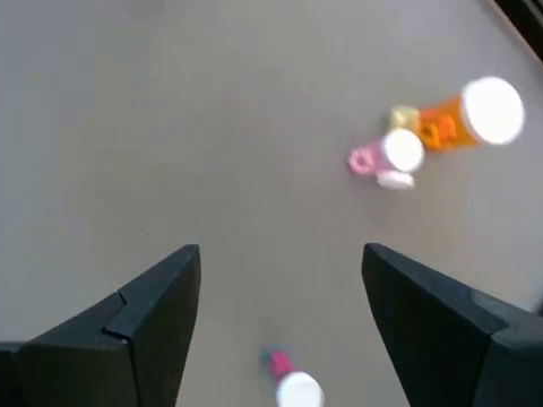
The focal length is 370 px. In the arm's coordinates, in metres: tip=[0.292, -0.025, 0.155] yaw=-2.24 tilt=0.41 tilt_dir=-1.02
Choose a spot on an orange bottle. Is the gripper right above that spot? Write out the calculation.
Orange bottle: at (484, 113)
Where the gripper would land: (236, 232)
Offset right in the image ≈ 0.164 m
Offset up in the image ≈ 0.083 m
Image right, in the arm's axes = (cos(yaw), sin(yaw)) = (cos(-2.24), sin(-2.24)) = (-0.620, -0.784)
Image up, in the arm's axes = (-sin(yaw), cos(yaw)) = (0.784, -0.620)
Move = offset right * image right + offset up * image up = 0.164 * (-0.620, -0.784) + 0.083 * (0.784, -0.620) = (-0.037, -0.180) m
Goal = tip + move = (0.292, -0.025) + (-0.037, -0.180) = (0.255, -0.205) m
Distance to move = sqrt((-0.037)^2 + (-0.180)^2) = 0.184 m
Lined up (within 0.02 m)? 0.184 >= 0.02, so no
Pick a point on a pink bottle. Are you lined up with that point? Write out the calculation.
Pink bottle: at (391, 155)
Where the gripper would land: (236, 232)
Offset right in the image ≈ 0.097 m
Offset up in the image ≈ 0.053 m
Image right, in the arm's axes = (cos(yaw), sin(yaw)) = (cos(-2.24), sin(-2.24)) = (-0.620, -0.784)
Image up, in the arm's axes = (-sin(yaw), cos(yaw)) = (0.784, -0.620)
Move = offset right * image right + offset up * image up = 0.097 * (-0.620, -0.784) + 0.053 * (0.784, -0.620) = (-0.019, -0.109) m
Goal = tip + move = (0.292, -0.025) + (-0.019, -0.109) = (0.273, -0.134) m
Distance to move = sqrt((-0.019)^2 + (-0.109)^2) = 0.111 m
Lined up (within 0.02 m)? 0.111 >= 0.02, so no
